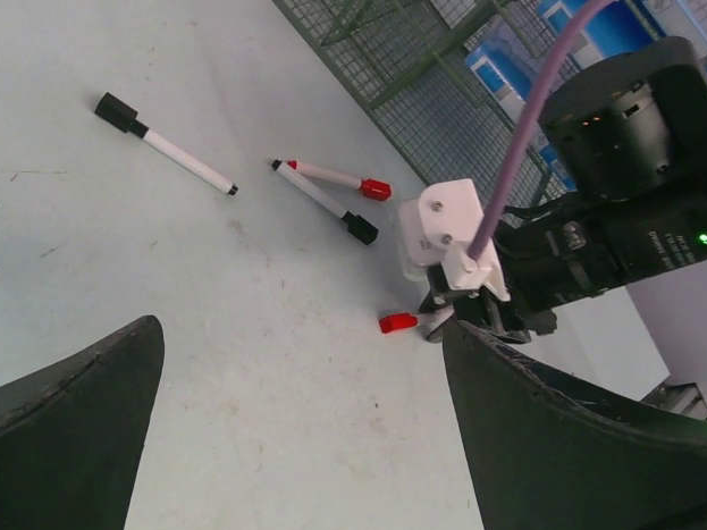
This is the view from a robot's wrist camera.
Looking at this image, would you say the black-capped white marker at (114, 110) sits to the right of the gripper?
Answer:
no
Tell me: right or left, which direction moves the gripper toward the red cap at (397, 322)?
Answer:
right
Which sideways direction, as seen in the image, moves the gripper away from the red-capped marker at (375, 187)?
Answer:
left
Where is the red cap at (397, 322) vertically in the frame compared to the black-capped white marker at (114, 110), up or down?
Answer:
down
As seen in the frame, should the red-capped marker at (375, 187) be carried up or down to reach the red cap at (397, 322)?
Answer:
down
